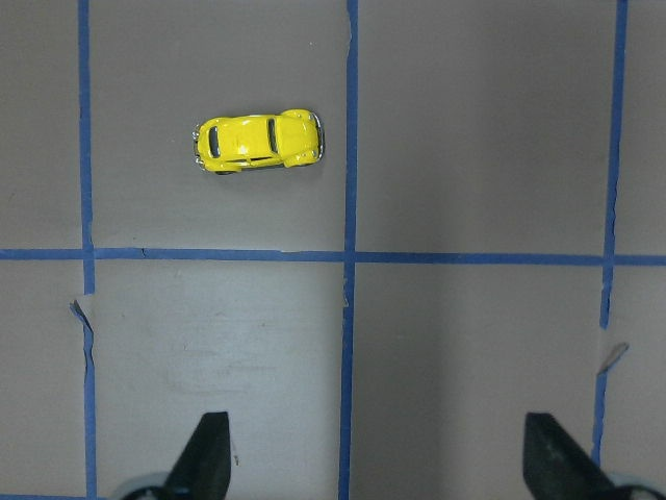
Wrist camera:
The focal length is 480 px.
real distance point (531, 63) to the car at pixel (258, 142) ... 252 millimeters
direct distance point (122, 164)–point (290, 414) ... 275 millimeters
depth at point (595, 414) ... 454 millimeters
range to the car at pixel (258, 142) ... 406 millimeters
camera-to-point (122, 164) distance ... 432 millimeters
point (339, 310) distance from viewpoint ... 444 millimeters
